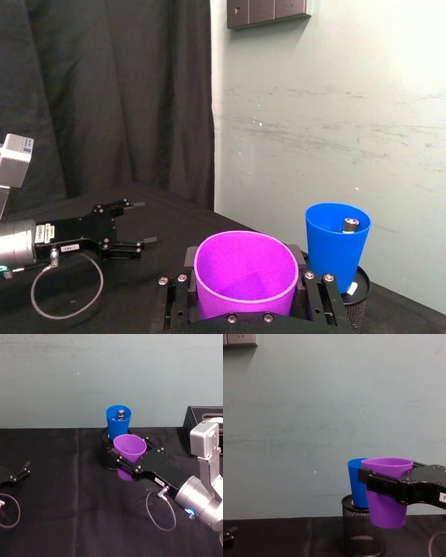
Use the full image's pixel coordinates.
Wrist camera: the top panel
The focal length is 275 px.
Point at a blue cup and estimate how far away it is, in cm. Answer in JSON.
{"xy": [335, 240], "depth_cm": 25.5}
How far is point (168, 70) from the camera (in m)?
0.867
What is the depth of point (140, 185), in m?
0.880
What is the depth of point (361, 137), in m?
0.684
